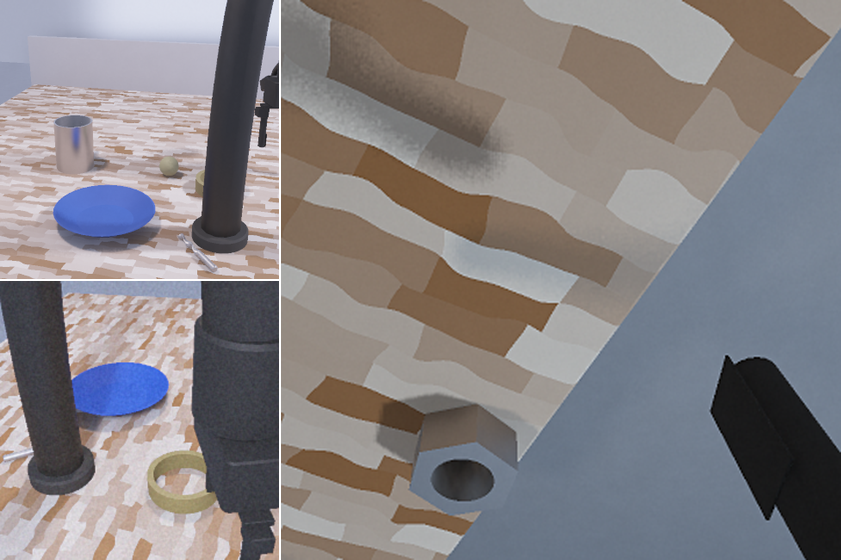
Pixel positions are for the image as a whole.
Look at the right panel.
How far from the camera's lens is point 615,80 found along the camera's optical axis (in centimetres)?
16.3

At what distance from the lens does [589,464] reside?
4.996 ft

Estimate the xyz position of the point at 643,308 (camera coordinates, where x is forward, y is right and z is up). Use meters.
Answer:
(1.277, 0.177, -0.064)

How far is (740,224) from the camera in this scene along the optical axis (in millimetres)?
1192

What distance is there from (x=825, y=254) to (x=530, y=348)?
1.179 meters

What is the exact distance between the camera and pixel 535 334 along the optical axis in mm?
205

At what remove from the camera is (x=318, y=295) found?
188 millimetres

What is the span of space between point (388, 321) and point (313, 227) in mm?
43

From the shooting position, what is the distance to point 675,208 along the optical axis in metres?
0.185

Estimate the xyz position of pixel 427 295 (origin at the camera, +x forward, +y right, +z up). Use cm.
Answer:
(19.3, -4.7, -0.6)

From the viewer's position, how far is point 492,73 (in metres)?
0.158

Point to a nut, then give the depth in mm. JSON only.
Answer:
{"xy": [459, 476], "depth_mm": 229}

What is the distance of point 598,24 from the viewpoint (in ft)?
0.507

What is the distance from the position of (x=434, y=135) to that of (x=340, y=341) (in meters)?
0.087
